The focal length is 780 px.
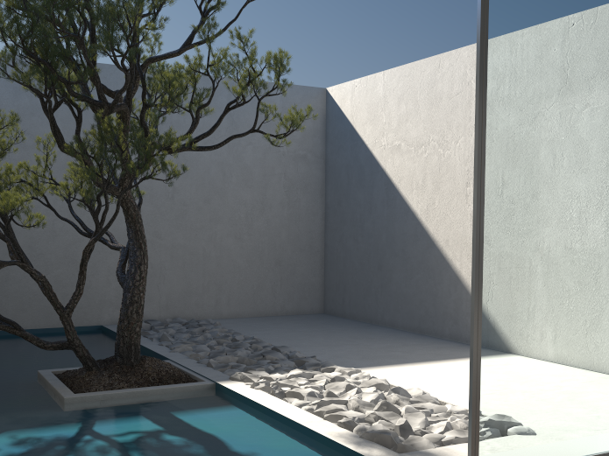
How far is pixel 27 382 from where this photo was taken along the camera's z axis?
551cm

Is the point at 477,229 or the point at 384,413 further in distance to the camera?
the point at 384,413

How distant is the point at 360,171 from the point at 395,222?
92 centimetres

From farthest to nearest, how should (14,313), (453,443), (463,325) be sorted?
1. (14,313)
2. (463,325)
3. (453,443)

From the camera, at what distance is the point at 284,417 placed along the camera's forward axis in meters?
4.39

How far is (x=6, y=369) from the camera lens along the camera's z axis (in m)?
6.00

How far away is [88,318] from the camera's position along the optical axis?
8.22 metres

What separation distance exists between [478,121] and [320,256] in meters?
6.44

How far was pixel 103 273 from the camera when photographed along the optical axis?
27.2 feet

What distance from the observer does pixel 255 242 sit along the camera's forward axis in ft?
29.8

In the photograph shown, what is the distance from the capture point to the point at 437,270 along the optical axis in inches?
296

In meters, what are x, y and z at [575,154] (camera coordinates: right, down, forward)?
(1.19, -0.32, 3.40)

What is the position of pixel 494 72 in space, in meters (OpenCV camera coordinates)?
(0.78, -0.64, 3.18)

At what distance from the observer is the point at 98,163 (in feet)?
15.8

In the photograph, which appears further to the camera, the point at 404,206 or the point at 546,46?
the point at 404,206

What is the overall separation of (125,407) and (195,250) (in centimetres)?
407

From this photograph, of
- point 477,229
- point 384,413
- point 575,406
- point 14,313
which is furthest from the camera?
point 14,313

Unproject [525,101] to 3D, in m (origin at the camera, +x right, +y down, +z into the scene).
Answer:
(0.93, -0.53, 3.26)

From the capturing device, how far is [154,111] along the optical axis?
18.8ft

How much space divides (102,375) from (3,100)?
379 cm

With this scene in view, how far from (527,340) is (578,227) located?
1.87 ft

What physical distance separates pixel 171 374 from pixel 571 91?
133 inches
